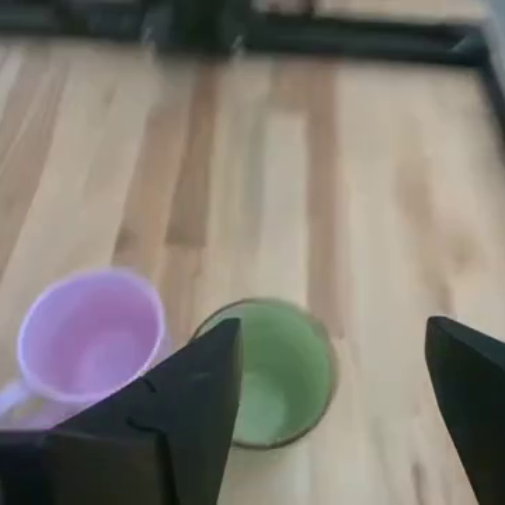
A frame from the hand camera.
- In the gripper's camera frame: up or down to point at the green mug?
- down
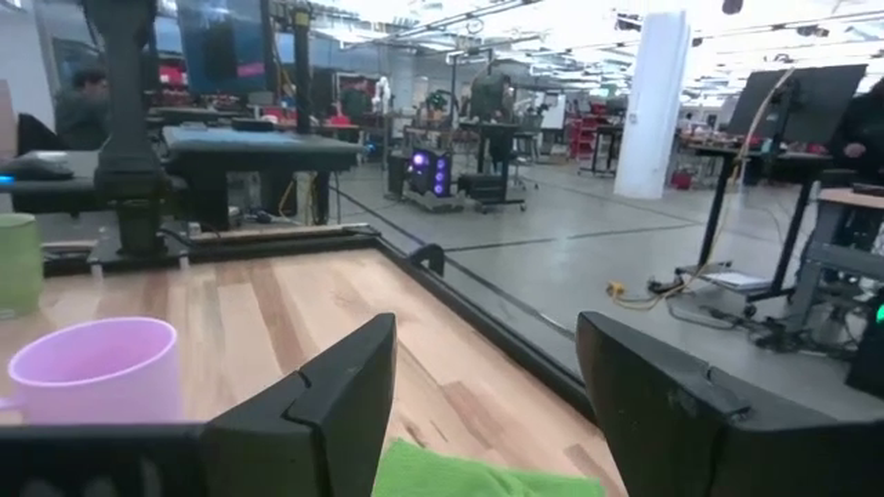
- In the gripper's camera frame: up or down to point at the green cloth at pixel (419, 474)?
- down
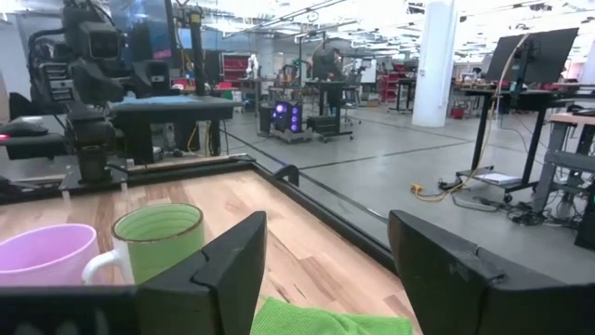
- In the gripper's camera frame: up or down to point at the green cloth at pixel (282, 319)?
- down
